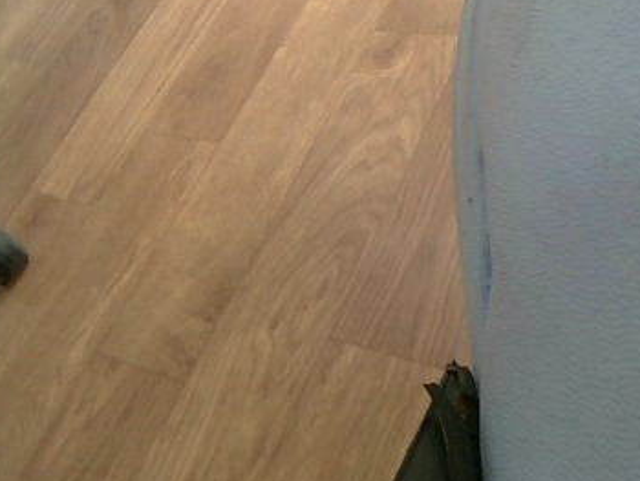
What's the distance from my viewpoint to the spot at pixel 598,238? approximately 0.064 meters
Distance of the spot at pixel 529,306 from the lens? approximately 0.070 meters
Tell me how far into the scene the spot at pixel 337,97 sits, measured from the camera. approximately 0.735 meters
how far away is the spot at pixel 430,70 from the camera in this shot approximately 0.702 meters
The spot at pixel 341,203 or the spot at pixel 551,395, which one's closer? the spot at pixel 551,395
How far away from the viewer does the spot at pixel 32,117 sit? approximately 0.929 meters
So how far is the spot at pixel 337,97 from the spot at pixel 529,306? approximately 0.682 meters
